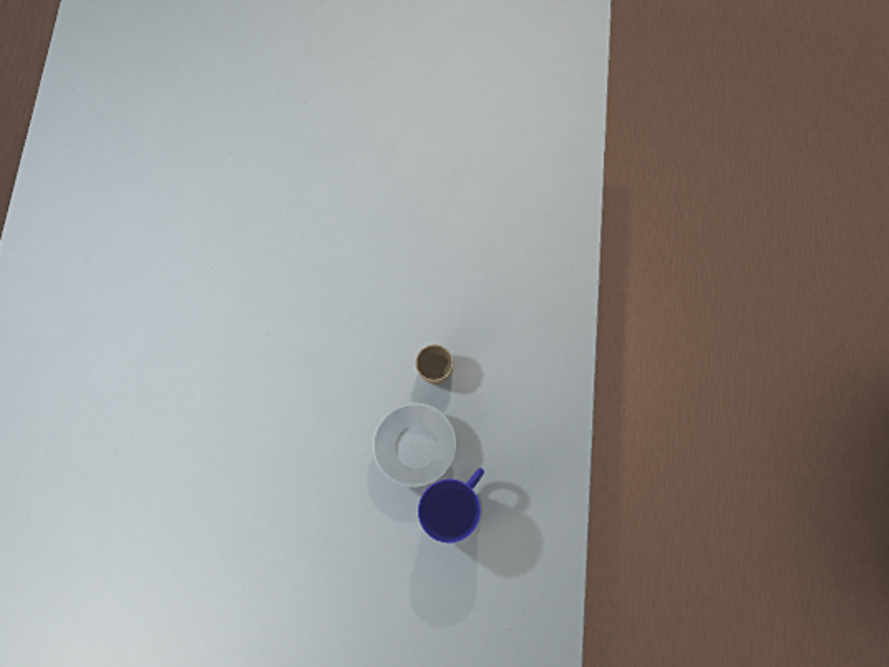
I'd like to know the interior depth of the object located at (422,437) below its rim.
3.5 centimeters
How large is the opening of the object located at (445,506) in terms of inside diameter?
8.0 centimeters
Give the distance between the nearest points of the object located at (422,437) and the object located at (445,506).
0.8 centimeters
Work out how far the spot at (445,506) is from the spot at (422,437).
10.7 centimeters
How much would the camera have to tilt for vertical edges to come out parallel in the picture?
74 deg
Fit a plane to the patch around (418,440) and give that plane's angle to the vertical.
90 deg
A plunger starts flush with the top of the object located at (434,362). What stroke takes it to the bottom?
4.2 centimeters
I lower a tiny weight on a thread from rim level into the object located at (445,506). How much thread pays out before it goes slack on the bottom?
7.7 centimeters
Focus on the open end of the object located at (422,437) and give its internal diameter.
11.2 centimeters
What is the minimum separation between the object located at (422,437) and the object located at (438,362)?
3.4 centimeters
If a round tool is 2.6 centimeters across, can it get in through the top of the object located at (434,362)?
yep
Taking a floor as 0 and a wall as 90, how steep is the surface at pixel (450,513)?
0 deg
